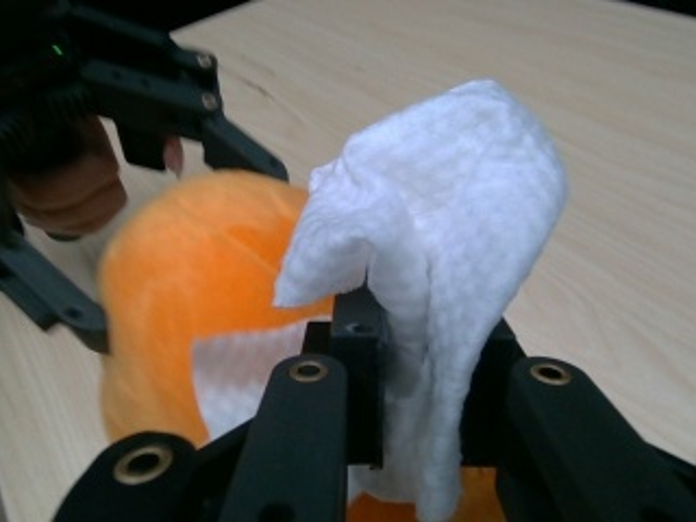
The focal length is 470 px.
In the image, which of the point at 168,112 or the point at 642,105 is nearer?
the point at 168,112

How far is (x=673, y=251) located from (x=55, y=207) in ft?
0.975

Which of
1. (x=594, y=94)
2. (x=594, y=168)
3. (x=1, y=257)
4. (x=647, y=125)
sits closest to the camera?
(x=1, y=257)

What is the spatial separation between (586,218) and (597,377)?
0.333 feet

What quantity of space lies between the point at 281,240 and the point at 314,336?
0.112ft

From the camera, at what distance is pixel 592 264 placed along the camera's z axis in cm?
24.6

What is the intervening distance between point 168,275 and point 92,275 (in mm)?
204

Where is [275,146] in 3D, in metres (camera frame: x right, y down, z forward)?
(-0.053, -0.083, 0.345)

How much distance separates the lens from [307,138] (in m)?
0.349

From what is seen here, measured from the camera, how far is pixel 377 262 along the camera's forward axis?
8.2cm

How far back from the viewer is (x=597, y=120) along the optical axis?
12.93 inches

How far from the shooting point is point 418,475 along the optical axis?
0.271ft

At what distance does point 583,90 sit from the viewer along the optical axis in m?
0.355

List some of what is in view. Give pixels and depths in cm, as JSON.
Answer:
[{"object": "ball", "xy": [177, 283], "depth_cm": 10.6}, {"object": "wipe", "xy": [438, 238], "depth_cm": 8.2}]

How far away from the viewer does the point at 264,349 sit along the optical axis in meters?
0.097

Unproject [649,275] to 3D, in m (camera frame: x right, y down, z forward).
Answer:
(0.154, 0.007, 0.238)

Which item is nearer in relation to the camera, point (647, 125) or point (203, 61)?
point (203, 61)

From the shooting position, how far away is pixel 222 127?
0.177m
